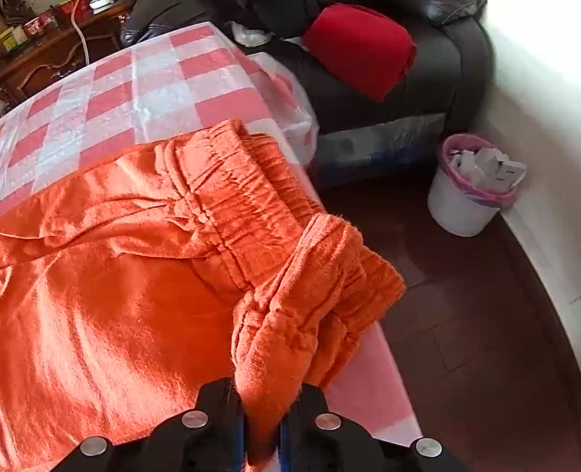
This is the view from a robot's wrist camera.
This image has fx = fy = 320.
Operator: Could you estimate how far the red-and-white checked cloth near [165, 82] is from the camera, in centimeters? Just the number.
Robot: 30.1
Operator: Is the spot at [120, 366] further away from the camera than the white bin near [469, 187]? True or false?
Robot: False.
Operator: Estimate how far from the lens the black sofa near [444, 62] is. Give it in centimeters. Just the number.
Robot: 63.3
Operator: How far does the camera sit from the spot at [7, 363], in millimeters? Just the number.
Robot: 124
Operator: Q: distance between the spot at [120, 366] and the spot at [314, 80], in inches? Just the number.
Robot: 24.2
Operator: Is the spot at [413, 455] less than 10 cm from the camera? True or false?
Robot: True.
